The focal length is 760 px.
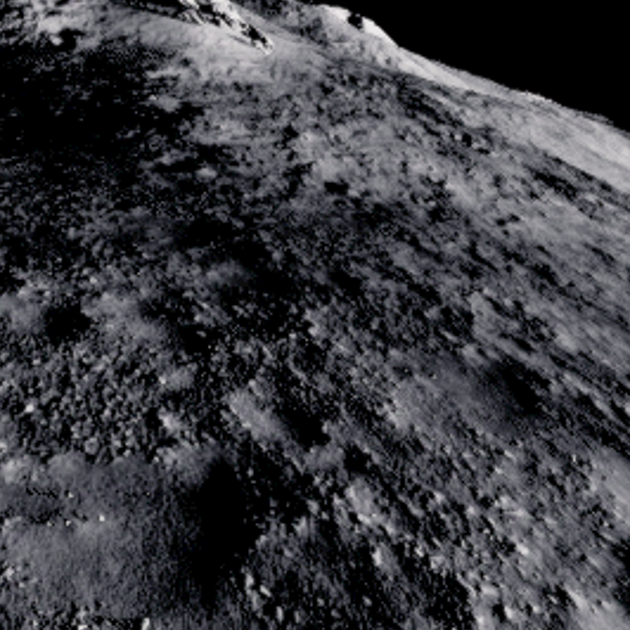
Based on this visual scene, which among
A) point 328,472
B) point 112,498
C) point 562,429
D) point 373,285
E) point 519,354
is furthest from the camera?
point 373,285

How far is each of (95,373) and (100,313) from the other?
109 centimetres

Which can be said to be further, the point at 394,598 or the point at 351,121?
the point at 351,121

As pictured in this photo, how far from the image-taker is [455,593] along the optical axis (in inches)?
174

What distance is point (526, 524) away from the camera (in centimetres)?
531

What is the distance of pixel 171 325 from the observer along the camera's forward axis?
21.5ft

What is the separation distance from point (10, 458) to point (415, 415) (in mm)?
3218

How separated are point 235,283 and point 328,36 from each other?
173 ft

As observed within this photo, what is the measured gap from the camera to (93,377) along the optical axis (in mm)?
5296

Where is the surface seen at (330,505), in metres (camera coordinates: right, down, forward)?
(0.06, 1.04, 4.77)

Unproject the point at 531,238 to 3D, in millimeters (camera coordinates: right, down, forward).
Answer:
(4348, -1699, 16081)

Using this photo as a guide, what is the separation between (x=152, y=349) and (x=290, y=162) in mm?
11145

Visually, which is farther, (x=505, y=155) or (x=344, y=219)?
(x=505, y=155)

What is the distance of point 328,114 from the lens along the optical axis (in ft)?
79.7

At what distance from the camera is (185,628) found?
3.54 meters

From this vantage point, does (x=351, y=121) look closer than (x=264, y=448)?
No

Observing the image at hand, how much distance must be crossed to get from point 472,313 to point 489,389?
2.34 m

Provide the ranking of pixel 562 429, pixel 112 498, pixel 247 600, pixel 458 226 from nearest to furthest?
pixel 247 600 → pixel 112 498 → pixel 562 429 → pixel 458 226

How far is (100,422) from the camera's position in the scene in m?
4.80

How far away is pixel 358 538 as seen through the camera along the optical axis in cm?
457

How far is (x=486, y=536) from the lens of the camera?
5.02 meters

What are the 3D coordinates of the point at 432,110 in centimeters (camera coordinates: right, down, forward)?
(504, -896, 3247)

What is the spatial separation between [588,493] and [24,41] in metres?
22.4
